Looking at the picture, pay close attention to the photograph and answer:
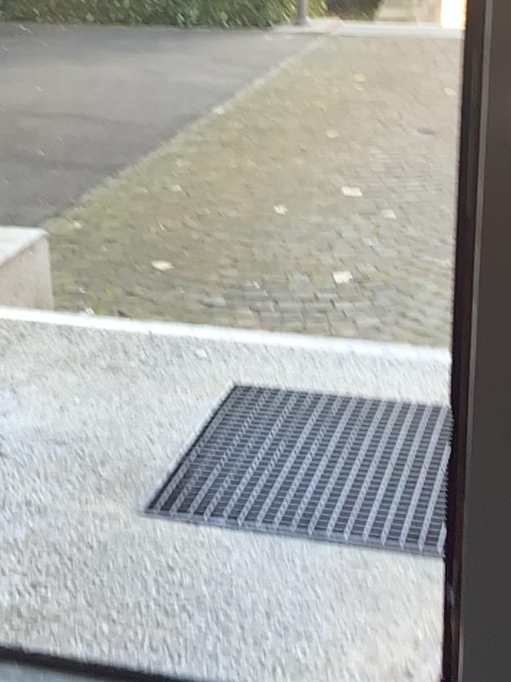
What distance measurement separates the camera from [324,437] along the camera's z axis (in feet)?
10.5

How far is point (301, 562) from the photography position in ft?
8.59

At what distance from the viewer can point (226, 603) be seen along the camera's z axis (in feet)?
8.21

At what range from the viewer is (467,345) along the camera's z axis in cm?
180

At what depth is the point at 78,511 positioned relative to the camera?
9.38 ft

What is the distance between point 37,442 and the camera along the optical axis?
3.21m

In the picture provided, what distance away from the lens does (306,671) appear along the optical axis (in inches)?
90.7

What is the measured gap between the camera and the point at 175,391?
3.53 meters

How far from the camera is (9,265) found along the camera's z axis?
447cm
